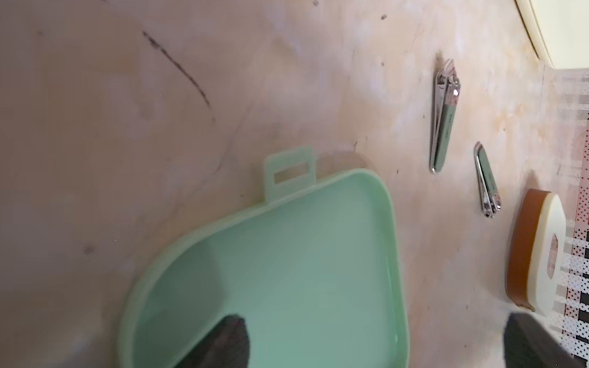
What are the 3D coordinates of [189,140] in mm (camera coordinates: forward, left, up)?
(104, 27, 12)

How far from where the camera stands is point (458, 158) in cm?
21.5

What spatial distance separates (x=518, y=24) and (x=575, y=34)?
4.6cm

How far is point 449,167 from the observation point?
0.683 ft

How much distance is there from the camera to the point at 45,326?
3.71 inches

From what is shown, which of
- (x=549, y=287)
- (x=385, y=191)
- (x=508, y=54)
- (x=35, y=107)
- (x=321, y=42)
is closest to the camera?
(x=35, y=107)

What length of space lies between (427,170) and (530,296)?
0.209 m

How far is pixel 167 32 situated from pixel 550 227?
0.361m

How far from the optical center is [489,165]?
0.799ft

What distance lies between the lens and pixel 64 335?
97 millimetres

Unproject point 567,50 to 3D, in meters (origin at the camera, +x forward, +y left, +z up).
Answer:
(0.263, -0.242, 0.110)

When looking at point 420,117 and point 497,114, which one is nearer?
point 420,117

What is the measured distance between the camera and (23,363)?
0.305 feet

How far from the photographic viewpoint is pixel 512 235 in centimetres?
31.5

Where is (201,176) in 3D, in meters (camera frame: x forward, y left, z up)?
(0.109, 0.025, 0.003)

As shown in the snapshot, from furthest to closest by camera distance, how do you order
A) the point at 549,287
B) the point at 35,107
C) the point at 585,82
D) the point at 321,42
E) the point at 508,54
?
the point at 585,82
the point at 549,287
the point at 508,54
the point at 321,42
the point at 35,107

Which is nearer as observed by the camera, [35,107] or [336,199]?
[35,107]

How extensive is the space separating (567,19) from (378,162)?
0.214 metres

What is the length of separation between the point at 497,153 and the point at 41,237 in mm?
277

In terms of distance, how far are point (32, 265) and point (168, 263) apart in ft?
0.090

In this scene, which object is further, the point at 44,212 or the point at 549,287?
the point at 549,287

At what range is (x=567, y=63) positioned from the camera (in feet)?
0.922

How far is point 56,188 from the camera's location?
89 mm
